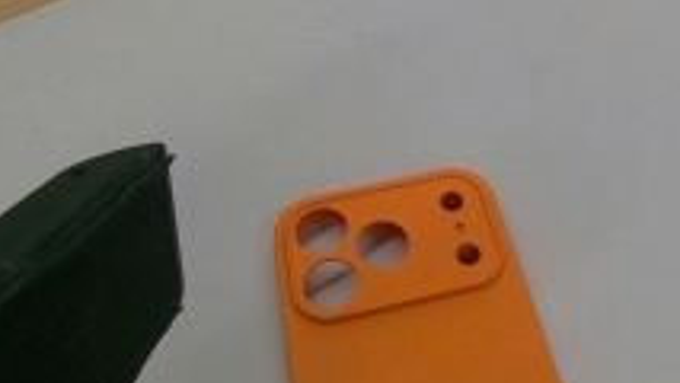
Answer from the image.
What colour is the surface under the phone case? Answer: Greyish white
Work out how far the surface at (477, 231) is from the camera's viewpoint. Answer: About 22.1 cm
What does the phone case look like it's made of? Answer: It looks like it is made of smooth plastic or silicone.
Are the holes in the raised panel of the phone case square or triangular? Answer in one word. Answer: Round
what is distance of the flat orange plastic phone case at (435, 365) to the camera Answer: About 20.3 cm
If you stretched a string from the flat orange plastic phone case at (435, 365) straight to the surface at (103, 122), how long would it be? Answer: About 15.8 cm
